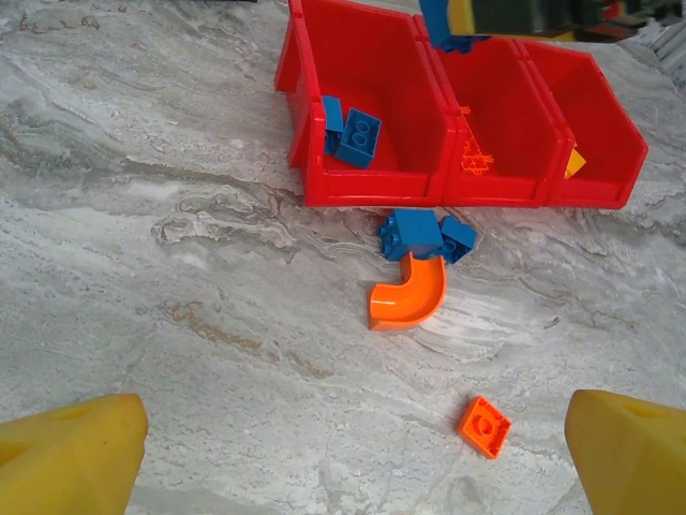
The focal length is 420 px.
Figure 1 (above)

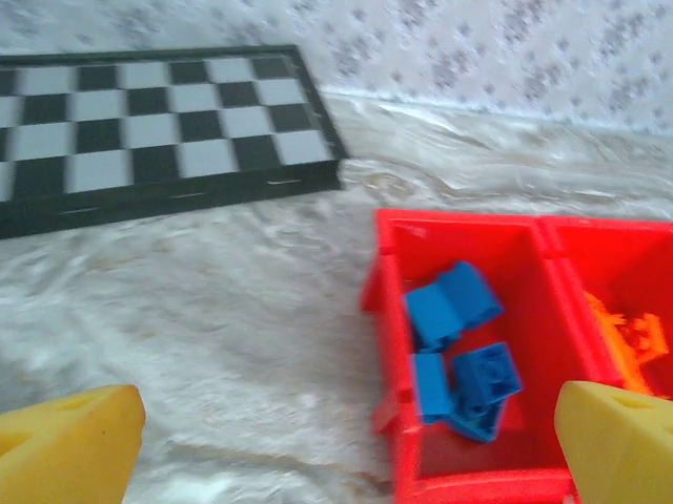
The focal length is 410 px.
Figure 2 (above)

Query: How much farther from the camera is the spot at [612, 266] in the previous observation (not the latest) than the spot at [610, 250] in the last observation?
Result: 133 mm
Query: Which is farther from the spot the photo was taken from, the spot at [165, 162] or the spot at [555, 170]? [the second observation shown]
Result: The spot at [555, 170]
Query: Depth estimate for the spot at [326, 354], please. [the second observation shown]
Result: 296 mm
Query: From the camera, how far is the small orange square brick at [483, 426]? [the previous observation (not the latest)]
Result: 308 mm
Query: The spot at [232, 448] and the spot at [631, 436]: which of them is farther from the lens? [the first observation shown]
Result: The spot at [232, 448]
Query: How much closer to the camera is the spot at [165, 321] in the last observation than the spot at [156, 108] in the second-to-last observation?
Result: 51 mm
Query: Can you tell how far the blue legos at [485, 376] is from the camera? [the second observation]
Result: 256 mm
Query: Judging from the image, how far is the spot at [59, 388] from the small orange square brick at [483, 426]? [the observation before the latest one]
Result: 278 mm
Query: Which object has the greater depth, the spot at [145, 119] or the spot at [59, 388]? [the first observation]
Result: The spot at [145, 119]
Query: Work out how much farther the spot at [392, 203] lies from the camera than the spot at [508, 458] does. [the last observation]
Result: 120 mm
